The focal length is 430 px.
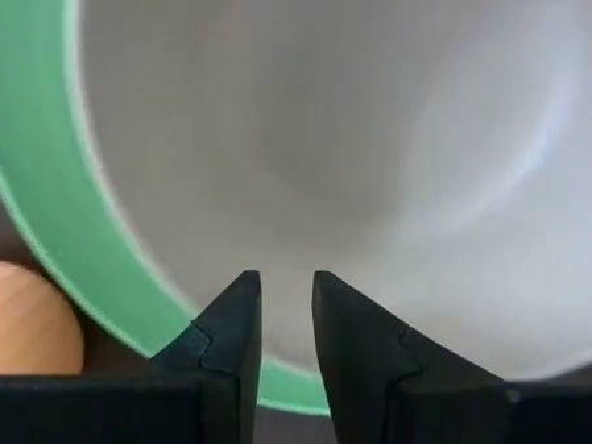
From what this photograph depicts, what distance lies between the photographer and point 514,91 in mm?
171

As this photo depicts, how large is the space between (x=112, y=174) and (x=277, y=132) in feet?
0.249

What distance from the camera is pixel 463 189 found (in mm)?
181

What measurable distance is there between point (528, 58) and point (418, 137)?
0.048 meters

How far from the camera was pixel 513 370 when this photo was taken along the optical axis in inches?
5.28

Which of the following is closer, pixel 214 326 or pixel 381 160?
pixel 214 326

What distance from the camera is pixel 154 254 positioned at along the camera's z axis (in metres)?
0.123

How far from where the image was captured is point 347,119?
0.176m

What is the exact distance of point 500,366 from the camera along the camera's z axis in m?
0.135

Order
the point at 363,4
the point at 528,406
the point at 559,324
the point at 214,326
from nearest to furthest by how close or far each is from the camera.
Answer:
the point at 528,406 < the point at 214,326 < the point at 559,324 < the point at 363,4

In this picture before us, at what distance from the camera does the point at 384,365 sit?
6.4 centimetres

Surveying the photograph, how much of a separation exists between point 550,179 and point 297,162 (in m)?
0.098

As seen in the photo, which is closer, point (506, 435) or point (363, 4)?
point (506, 435)

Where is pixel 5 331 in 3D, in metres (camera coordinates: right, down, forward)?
(-0.109, 0.041, 0.150)

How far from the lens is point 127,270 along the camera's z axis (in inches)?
6.51

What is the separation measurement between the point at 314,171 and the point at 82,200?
0.311 feet

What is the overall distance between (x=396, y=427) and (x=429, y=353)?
0.014 m

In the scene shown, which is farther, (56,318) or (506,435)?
(56,318)

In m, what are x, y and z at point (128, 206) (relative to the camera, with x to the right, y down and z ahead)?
(-0.050, -0.005, 0.124)

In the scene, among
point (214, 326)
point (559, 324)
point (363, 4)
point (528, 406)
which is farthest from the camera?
point (363, 4)

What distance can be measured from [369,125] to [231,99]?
57 mm

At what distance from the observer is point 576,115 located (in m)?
0.168

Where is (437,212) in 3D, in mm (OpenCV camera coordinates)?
(58, -4, 184)
